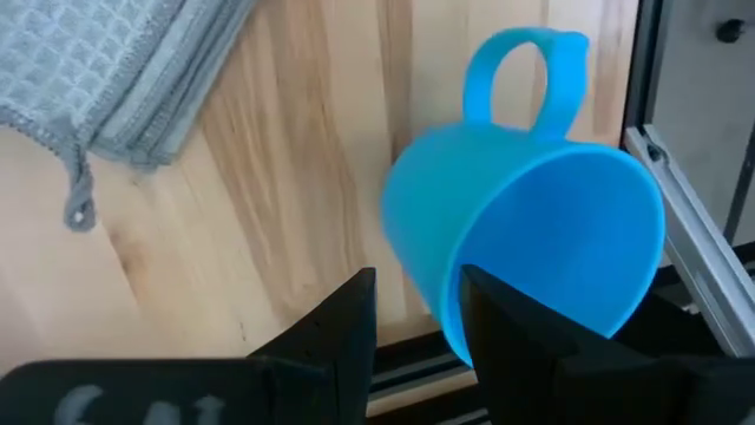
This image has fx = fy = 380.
Q: Is the pointing axis of your fingers within 3 centimetres of the handle? Write 1 for yes and 0 for no.
A: 0
Q: Is the pointing axis of your fingers within 4 centimetres of the blue mug? Write 1 for yes and 0 for no.
A: 0
Q: how far till the fingertips are even with the blue mug
A: 6.9 centimetres
